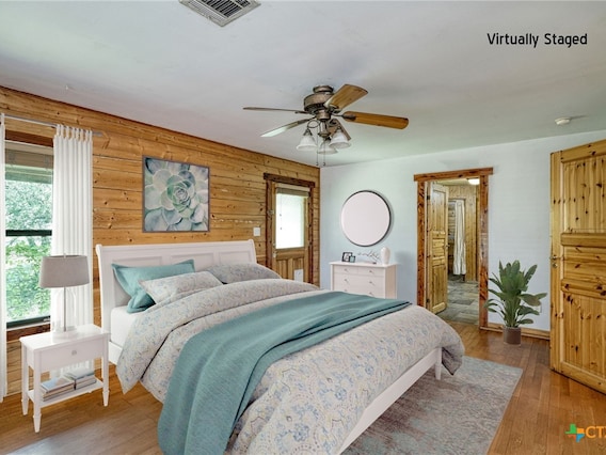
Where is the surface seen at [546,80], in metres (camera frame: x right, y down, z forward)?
(1.81, -1.09, 2.49)

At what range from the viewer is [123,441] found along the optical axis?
2215 millimetres

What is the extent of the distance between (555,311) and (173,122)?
4192mm

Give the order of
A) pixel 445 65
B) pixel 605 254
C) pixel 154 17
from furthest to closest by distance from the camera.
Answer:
pixel 605 254 → pixel 445 65 → pixel 154 17

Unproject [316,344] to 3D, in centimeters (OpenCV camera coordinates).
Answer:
(8, 67, 198)

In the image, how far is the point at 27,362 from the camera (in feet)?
8.23

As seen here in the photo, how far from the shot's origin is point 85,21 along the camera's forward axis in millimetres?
1904

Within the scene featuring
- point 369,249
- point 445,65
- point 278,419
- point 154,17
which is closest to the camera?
point 278,419

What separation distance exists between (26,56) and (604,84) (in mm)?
4093

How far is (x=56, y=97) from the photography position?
3.01 meters

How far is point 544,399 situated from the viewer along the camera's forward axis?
2.61 meters

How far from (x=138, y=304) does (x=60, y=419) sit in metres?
0.90

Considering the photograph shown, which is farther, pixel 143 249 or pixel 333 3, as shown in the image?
pixel 143 249

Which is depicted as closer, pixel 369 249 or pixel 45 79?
pixel 45 79

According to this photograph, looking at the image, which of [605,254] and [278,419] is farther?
[605,254]

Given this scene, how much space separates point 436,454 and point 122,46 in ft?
10.1

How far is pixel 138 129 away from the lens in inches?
143

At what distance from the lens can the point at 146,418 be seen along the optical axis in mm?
2491

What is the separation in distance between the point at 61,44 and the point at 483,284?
4870mm

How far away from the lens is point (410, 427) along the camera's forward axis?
89.9 inches

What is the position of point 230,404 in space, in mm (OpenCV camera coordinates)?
(-348, 860, 1693)

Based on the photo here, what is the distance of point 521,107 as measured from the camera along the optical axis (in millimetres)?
3042

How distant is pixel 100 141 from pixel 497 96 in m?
3.59
